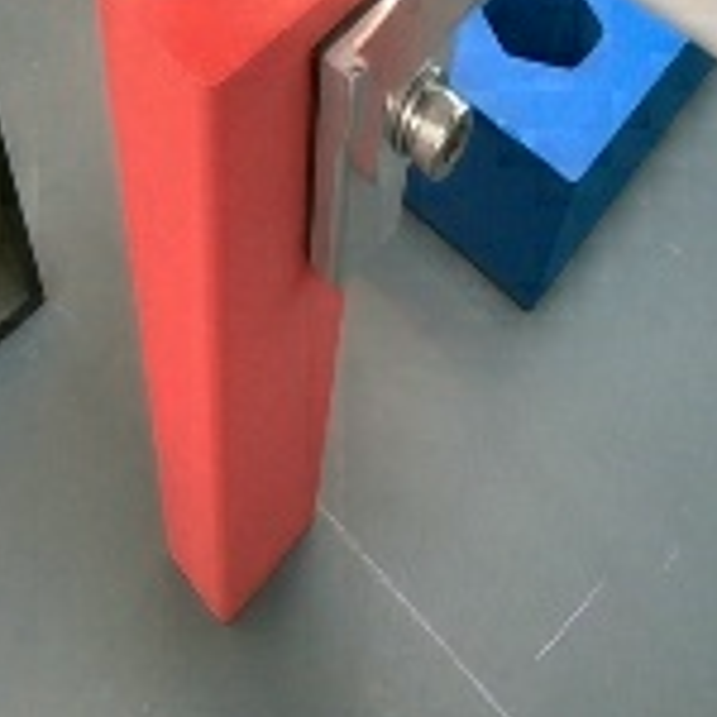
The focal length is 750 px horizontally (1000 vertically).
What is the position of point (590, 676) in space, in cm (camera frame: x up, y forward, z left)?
(-6.7, 22.4, -6.5)

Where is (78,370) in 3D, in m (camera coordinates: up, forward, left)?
(-0.003, 0.247, 0.096)

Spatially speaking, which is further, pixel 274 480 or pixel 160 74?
pixel 274 480

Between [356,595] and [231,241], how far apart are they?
12.3 cm

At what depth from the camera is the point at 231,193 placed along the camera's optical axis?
0.117m

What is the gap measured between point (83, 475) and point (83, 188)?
0.096 m

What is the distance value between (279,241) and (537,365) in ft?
0.506

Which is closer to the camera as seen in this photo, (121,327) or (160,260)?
(160,260)

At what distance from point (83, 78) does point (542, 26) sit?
0.191 metres

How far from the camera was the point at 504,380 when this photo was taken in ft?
0.869

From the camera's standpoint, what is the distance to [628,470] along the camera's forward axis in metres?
0.254

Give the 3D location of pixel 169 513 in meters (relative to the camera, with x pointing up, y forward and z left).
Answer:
(-0.033, 0.205, 0.053)

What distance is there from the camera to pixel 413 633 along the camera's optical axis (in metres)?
0.222

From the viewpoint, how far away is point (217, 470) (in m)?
0.166

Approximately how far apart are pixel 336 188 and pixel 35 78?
0.237 meters

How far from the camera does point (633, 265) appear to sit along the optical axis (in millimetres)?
294

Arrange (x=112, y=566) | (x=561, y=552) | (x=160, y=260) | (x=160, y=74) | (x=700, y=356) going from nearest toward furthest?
1. (x=160, y=74)
2. (x=160, y=260)
3. (x=112, y=566)
4. (x=561, y=552)
5. (x=700, y=356)

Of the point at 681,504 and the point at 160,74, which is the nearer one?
the point at 160,74

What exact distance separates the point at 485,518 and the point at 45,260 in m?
0.170

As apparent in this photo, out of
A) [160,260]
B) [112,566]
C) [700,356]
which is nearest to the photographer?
[160,260]

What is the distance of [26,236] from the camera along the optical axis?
0.236m

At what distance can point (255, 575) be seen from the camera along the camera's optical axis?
0.214 metres

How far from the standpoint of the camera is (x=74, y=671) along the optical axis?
0.671 ft
